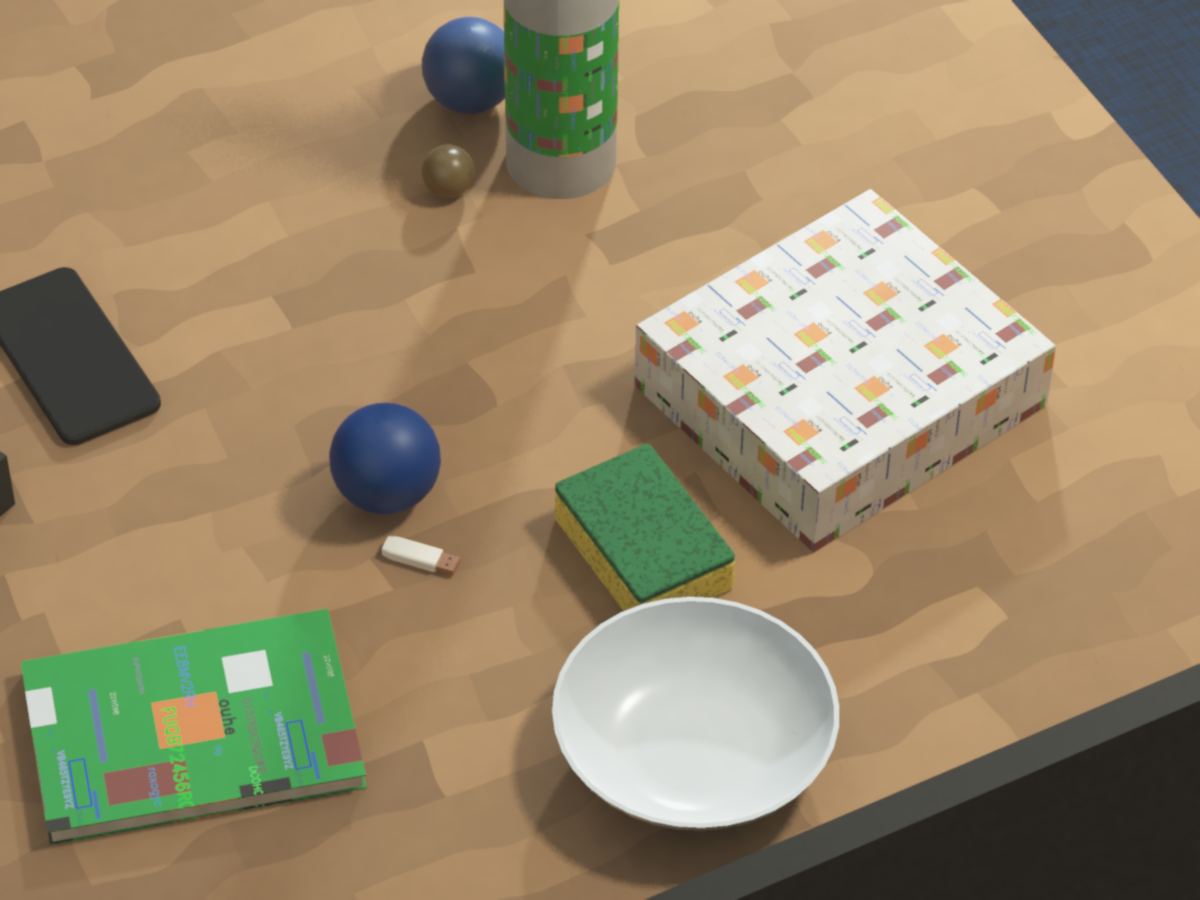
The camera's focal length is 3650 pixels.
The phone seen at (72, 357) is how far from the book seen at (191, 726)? approx. 0.32 meters
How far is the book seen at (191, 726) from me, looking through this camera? approx. 2.17 meters
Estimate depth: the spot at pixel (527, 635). approx. 2.23 meters
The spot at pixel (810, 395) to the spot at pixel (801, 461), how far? approx. 0.06 meters
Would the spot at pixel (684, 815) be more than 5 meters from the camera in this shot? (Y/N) N
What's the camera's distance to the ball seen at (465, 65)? approx. 2.48 meters
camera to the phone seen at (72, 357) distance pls approx. 2.37 meters
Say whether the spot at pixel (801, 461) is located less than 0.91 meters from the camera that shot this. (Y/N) N
